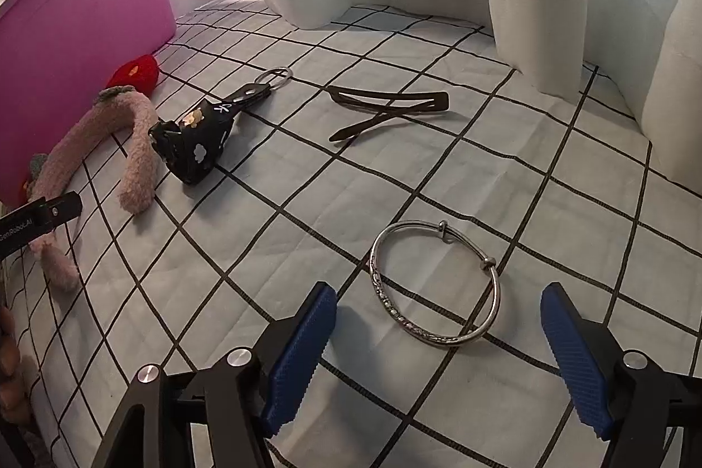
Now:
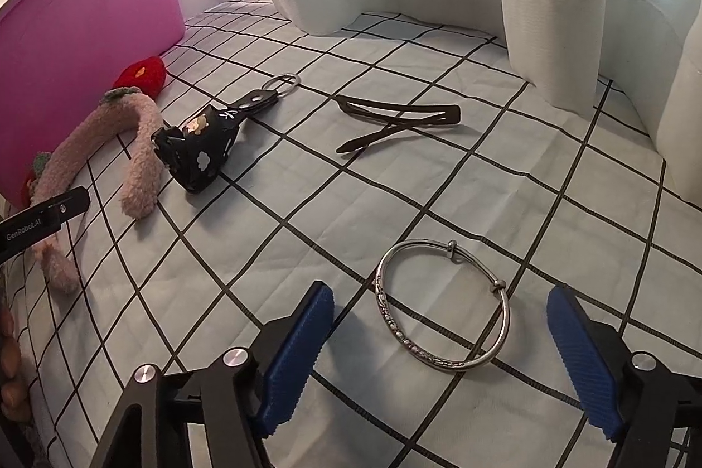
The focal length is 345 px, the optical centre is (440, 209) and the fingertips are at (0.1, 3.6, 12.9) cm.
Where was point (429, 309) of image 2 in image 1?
[422, 287]
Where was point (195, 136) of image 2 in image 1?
[192, 130]
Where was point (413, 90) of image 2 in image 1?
[403, 79]
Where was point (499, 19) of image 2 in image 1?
[485, 9]
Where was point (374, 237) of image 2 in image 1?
[368, 220]
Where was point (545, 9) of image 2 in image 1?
out of view
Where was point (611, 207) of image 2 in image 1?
[598, 187]
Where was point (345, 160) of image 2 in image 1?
[338, 148]
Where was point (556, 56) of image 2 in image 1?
[542, 43]
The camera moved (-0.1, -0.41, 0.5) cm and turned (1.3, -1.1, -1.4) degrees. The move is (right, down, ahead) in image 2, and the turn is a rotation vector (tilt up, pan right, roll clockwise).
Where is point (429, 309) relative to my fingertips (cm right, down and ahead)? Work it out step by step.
Same point in image 1: (422, 287)
Lens distortion: too large to triangulate
Estimated depth ≈ 11.9 cm
Right of the camera ≈ -0.4 cm
Down from the camera ≈ 3.6 cm
From the fingertips = (right, down, depth) − fingertips = (-0.4, 3.6, 11.9) − (0.1, 3.6, 12.9) = (-0.5, 0.0, -1.0) cm
Is that point where the fingertips would close? yes
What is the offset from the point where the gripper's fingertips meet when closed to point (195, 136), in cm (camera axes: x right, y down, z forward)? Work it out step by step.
Same point in image 1: (192, 130)
Lens distortion: too large to triangulate
Estimated depth ≈ 13.5 cm
Right of the camera ≈ -12.0 cm
Down from the camera ≈ -3.6 cm
From the fingertips = (right, down, depth) − fingertips = (-12.0, -3.6, 13.5) − (0.1, 3.6, 12.9) = (-12.1, -7.2, 0.6) cm
Is that point where the fingertips would close? no
